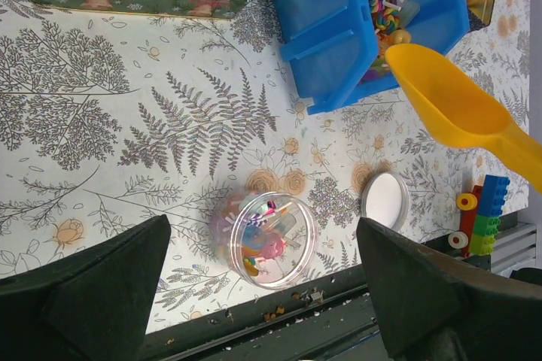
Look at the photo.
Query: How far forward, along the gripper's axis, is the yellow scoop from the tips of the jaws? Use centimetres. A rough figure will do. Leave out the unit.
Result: 13
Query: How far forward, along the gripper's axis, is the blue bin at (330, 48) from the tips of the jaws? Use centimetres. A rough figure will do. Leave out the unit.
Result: 19
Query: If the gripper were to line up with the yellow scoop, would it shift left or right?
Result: right
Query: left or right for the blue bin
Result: right
